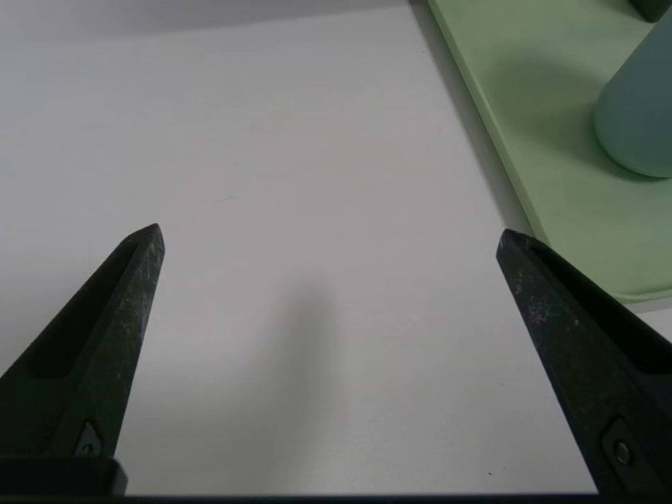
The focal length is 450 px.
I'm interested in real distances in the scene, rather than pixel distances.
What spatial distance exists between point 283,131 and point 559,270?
0.597 ft

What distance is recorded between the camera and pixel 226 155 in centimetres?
24.2

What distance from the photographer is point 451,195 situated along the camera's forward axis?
0.246 meters

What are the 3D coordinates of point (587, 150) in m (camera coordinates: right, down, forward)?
(0.140, -0.057, 0.266)

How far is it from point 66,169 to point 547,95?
0.918 ft

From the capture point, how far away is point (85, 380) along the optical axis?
0.231ft

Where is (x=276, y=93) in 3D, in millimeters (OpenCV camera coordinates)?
(-36, -94, 265)

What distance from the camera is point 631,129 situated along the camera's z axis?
24.1cm

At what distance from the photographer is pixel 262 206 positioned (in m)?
0.231

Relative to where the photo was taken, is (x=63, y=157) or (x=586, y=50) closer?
(x=63, y=157)

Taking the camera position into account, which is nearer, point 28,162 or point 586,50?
point 28,162

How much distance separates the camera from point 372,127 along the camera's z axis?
26.0cm

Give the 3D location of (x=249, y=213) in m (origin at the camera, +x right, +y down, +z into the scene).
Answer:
(-0.045, -0.020, 0.228)

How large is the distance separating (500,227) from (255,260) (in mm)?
126

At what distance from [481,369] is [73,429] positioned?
0.177 m

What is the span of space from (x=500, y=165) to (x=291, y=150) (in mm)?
116

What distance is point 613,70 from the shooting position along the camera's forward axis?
0.972ft

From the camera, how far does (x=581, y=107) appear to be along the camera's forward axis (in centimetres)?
28.0

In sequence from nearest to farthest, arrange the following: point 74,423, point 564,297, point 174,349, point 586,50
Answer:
point 74,423 → point 564,297 → point 174,349 → point 586,50

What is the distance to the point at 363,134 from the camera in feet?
0.846

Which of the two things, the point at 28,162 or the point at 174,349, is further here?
the point at 28,162

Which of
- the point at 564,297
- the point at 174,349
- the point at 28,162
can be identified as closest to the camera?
the point at 564,297

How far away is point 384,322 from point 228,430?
0.083m
